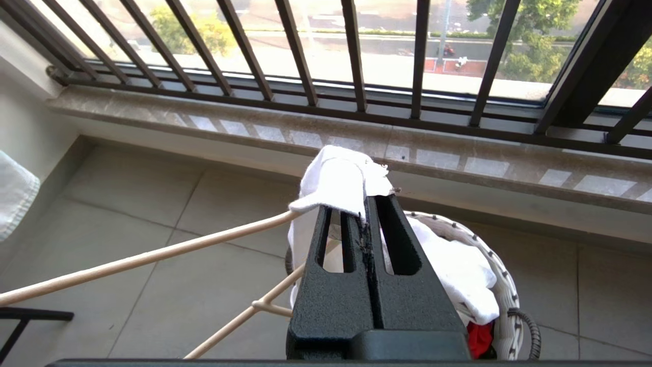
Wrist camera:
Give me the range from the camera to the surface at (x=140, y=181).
around 50.4 in
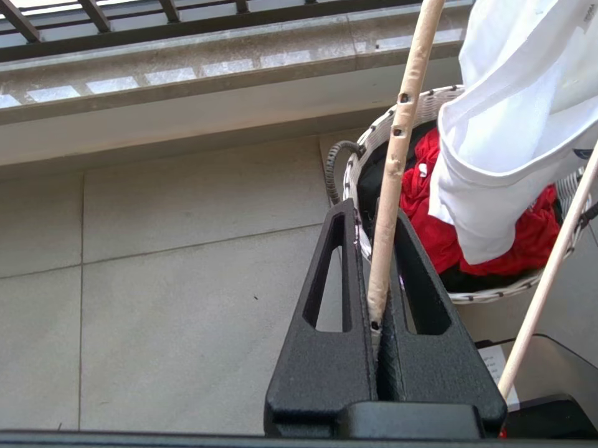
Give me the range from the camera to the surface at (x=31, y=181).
around 42.8 in
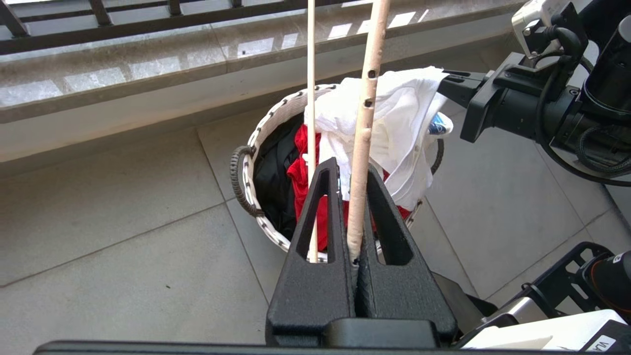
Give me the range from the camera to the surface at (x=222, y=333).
around 31.4 in
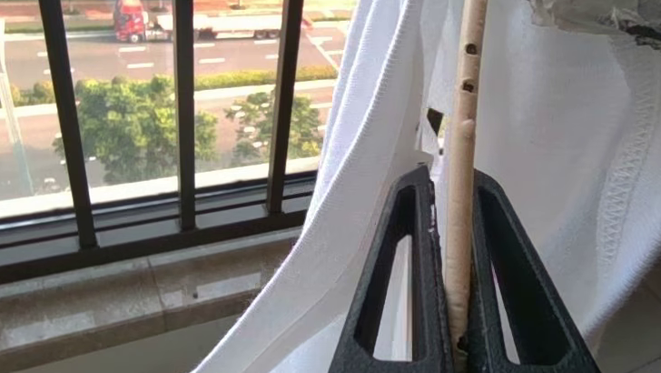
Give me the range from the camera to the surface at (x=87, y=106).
around 30.1 in
